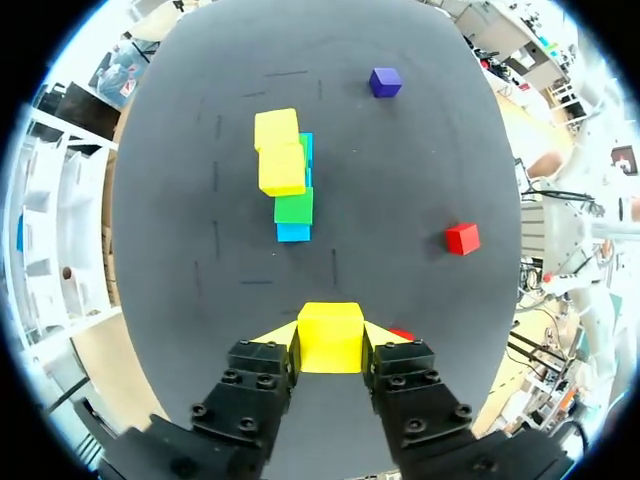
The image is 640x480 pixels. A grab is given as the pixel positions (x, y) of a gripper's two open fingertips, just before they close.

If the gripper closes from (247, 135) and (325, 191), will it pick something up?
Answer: Yes

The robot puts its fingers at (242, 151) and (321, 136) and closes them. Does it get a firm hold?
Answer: Yes

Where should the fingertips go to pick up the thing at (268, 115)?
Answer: [[251, 167], [316, 155]]

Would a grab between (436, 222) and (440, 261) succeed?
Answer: No

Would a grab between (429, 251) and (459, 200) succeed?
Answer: No

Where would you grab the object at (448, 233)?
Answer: [[443, 265], [471, 214]]

